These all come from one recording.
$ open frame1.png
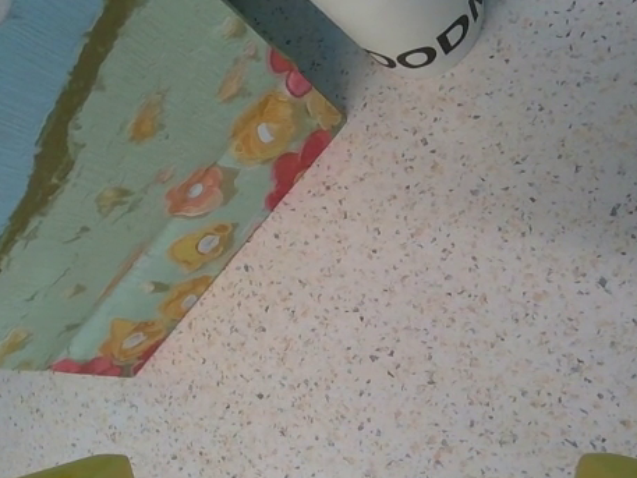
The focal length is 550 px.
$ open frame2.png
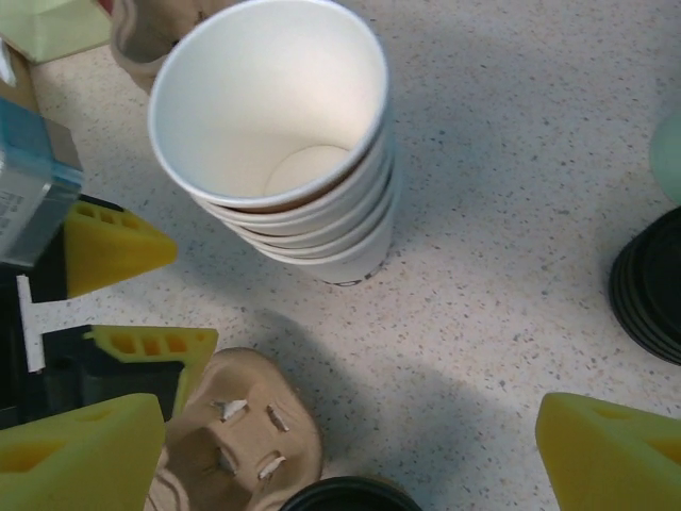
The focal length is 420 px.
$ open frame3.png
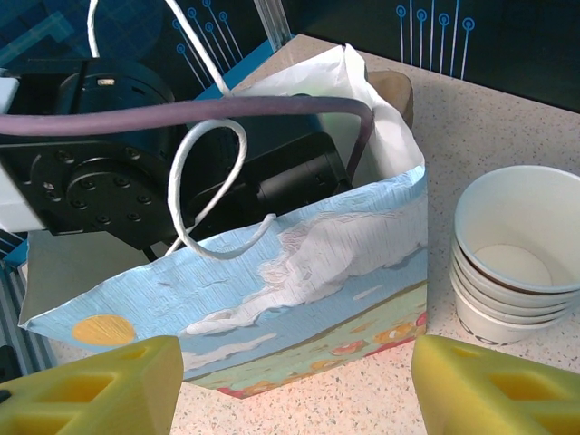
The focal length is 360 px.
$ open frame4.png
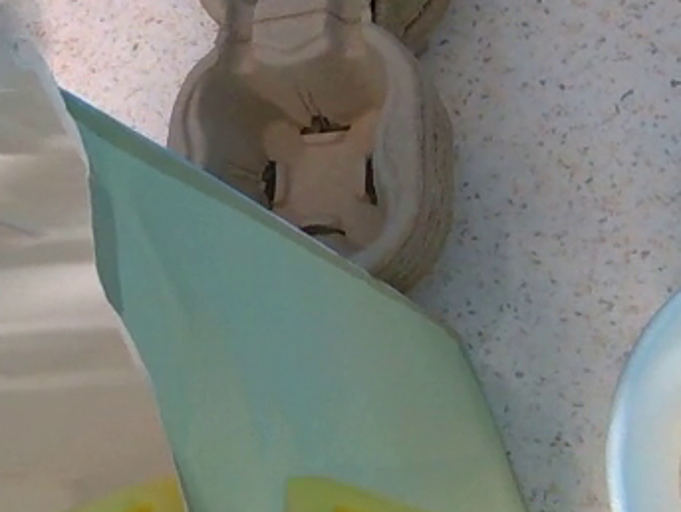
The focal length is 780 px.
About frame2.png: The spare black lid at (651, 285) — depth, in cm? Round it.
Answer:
23cm
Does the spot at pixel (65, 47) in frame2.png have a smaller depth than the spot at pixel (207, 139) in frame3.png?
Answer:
no
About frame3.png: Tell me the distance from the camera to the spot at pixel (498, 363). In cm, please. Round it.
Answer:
7cm
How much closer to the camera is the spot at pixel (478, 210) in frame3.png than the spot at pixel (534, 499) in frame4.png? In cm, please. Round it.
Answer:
6cm
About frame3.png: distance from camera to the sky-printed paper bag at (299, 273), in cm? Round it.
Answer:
19cm
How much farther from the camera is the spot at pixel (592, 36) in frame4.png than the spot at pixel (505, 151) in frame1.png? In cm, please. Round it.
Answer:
10cm
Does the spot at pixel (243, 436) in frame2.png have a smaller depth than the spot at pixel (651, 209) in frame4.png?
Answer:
yes
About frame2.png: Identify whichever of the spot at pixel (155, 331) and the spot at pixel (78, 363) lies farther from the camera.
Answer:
the spot at pixel (155, 331)
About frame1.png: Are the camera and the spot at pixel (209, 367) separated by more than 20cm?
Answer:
yes
